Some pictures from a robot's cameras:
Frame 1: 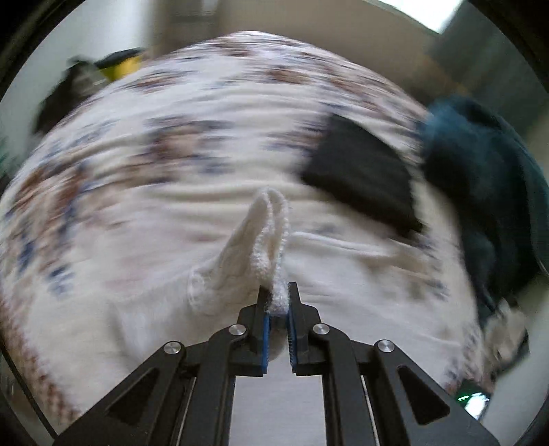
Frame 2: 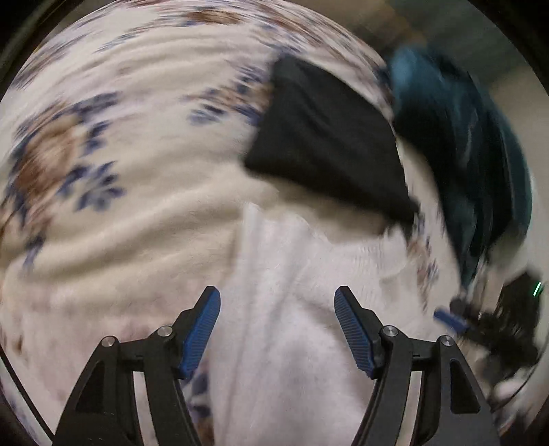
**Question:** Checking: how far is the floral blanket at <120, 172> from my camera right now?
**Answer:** 164 millimetres.

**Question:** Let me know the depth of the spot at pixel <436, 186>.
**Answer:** 420 millimetres.

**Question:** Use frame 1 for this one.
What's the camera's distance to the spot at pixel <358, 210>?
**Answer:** 365 millimetres.

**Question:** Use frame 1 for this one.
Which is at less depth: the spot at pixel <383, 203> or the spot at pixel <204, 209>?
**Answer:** The spot at pixel <204, 209>.

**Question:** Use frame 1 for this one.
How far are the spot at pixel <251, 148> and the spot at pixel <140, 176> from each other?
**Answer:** 200 millimetres.

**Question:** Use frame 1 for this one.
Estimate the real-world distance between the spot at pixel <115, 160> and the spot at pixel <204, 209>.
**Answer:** 208 millimetres.

